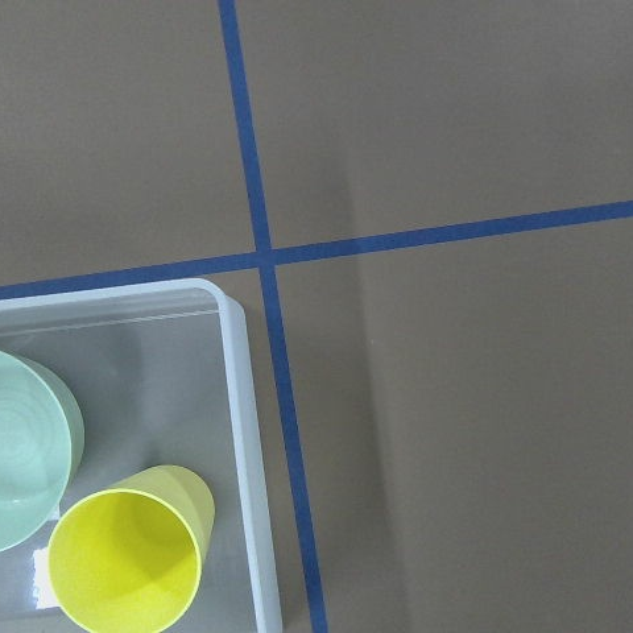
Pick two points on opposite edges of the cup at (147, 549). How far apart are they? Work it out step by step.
True size ≈ 7.9 cm
Edges: (49, 549), (207, 549)
Size in the image = 207 - 49 = 158 px
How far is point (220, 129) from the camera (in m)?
0.374
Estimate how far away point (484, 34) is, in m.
0.376
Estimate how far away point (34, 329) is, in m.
0.376
